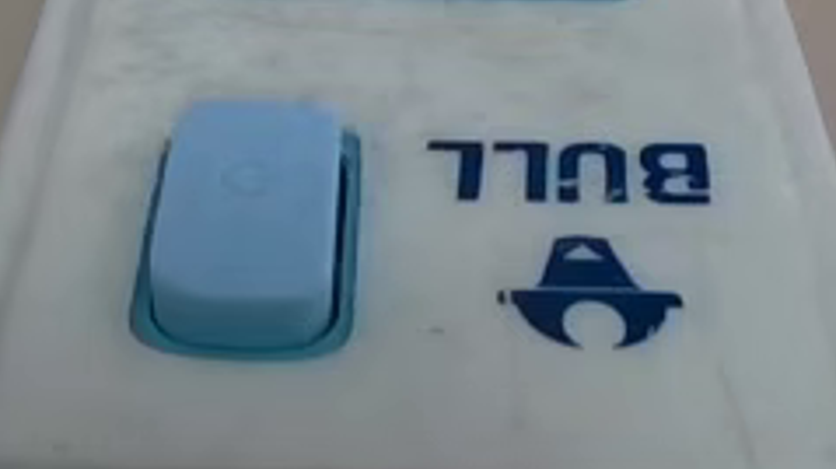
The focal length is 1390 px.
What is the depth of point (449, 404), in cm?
7.3
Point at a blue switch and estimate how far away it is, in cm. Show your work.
Location: (243, 246)
Opposite edges: (152, 227), (341, 227)
Apparent span = 341 - 152 = 189 px
Actual span ≈ 1.0 cm
Depth = focal length * actual span / apparent span = 1390 * 1.0 / 189 = 7.4 cm
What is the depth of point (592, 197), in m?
0.08
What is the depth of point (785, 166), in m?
0.09
